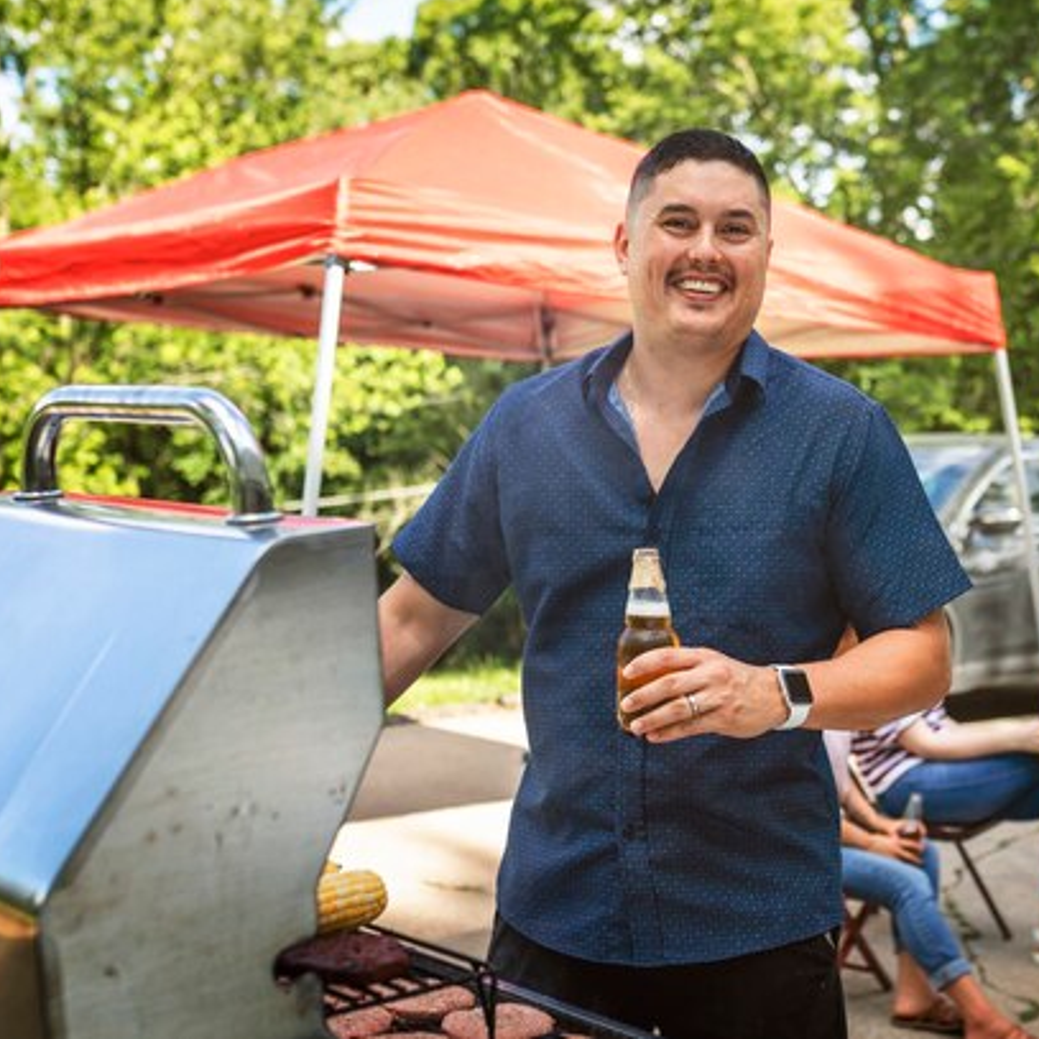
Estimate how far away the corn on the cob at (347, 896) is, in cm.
149.2
